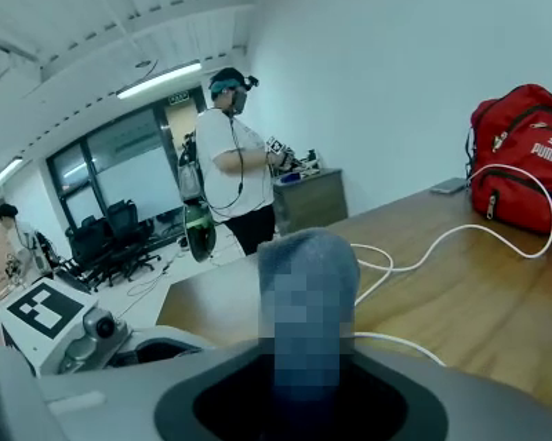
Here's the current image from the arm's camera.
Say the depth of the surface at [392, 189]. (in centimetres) 103 cm
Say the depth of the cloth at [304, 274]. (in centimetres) 10 cm
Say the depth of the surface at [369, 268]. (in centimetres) 33 cm
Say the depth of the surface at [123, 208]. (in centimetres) 306 cm
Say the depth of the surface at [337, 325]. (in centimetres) 8 cm
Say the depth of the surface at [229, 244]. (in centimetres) 285 cm
